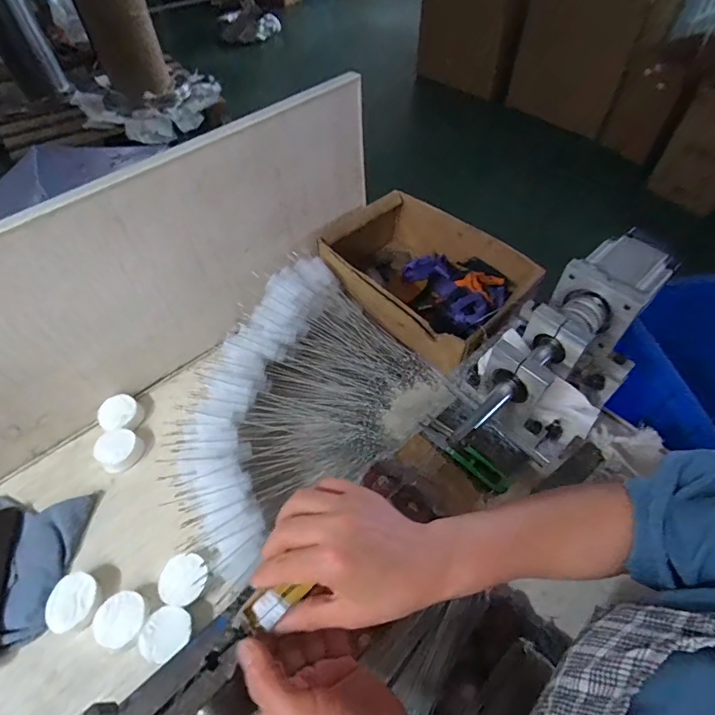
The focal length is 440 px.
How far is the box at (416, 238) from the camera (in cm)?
66.0
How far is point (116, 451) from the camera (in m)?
0.526
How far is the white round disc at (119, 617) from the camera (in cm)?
43.0
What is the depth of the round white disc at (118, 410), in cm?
56.6
